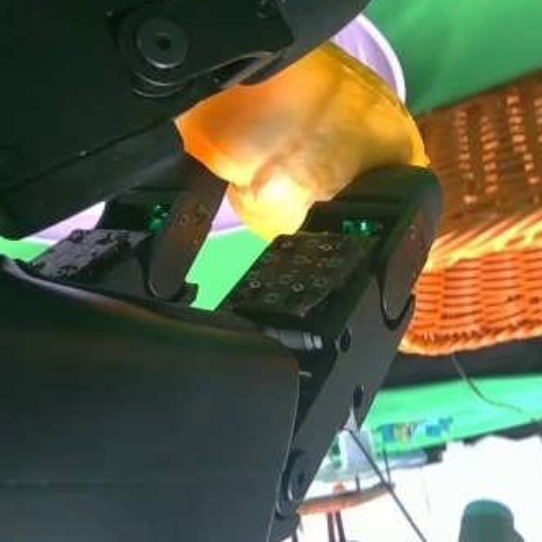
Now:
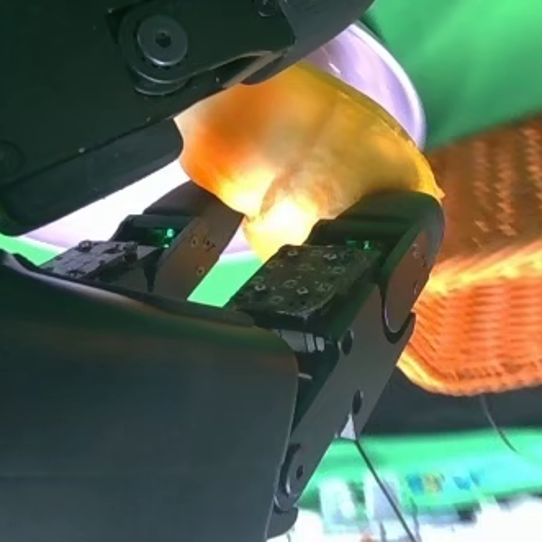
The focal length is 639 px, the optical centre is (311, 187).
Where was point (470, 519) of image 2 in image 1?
[437, 459]
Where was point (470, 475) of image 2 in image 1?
[439, 421]
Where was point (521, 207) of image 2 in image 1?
[507, 178]
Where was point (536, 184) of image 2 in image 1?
[522, 154]
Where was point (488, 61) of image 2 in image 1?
[471, 29]
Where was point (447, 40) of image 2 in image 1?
[430, 8]
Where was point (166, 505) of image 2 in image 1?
on the gripper
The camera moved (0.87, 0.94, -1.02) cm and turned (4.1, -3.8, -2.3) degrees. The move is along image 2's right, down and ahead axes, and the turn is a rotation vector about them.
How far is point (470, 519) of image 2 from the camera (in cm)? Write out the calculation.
In image 1: (437, 459)
Lens distortion: small
With the camera's turn undone = (437, 459) rotated by (-4.1, 3.8, 2.3) degrees = (474, 526)
Shift in y = 526 - 519 = 7 px, too small to triangulate
Estimated depth ≈ 169.6 cm
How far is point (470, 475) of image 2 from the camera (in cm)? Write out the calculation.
In image 1: (439, 421)
Lens distortion: small
With the camera's turn undone = (439, 421) rotated by (-4.1, 3.8, 2.3) degrees = (477, 485)
Shift in y = 485 - 475 = 10 px
Pixels from centre = 485 - 187 = 298 px
Depth = (focal length × move down - pixels from centre × move ahead) / shift = (639 × 0.94 - 298 × (-1.02)) / 10 = (600.66 - (-303.96)) / 10 = 904.62 / 10 = 90.5 cm
